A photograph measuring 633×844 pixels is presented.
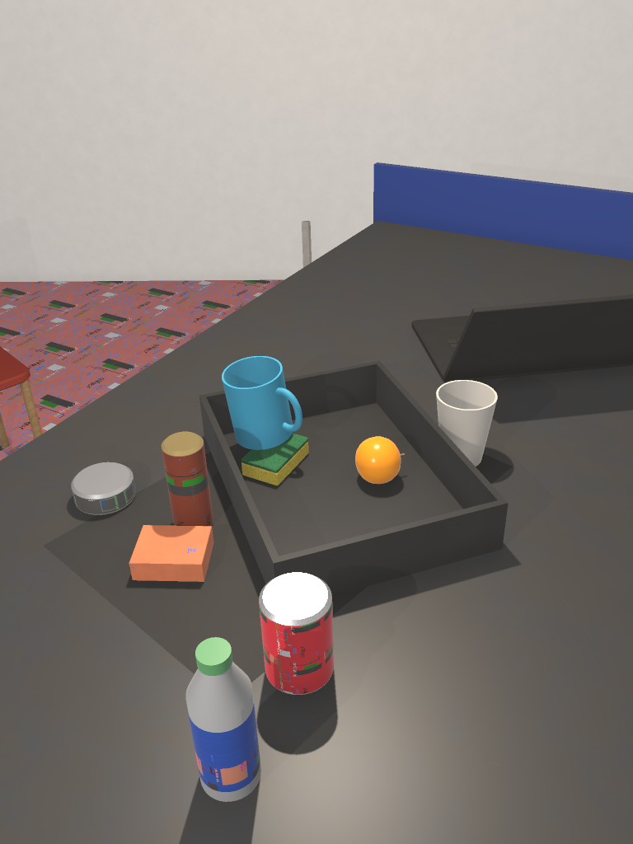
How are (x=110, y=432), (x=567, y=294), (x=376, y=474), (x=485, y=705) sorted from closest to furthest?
1. (x=485, y=705)
2. (x=376, y=474)
3. (x=110, y=432)
4. (x=567, y=294)

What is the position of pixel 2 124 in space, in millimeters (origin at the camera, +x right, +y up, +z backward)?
(-1535, 1455, -3805)

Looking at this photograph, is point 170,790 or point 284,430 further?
point 284,430

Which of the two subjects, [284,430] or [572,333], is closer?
[284,430]

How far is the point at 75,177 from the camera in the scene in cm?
392.9

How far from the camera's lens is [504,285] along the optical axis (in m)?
1.713

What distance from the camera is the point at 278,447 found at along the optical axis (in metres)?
1.145

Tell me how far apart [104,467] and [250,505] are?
0.876ft

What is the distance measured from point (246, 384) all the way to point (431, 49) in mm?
2945

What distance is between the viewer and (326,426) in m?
1.244

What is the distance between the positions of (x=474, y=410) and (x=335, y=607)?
1.126 feet

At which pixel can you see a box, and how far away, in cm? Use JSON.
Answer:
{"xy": [172, 553], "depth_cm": 96.0}

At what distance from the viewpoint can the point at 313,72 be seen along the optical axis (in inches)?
142.22

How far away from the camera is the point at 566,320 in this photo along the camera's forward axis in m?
1.213

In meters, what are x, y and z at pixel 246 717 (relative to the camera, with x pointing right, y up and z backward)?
(-0.060, -0.255, -0.672)

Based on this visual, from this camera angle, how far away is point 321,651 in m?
0.787

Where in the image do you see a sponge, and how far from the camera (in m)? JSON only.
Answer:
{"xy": [275, 460], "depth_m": 1.118}

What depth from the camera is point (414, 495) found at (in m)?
1.087

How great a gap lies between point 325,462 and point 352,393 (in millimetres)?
166
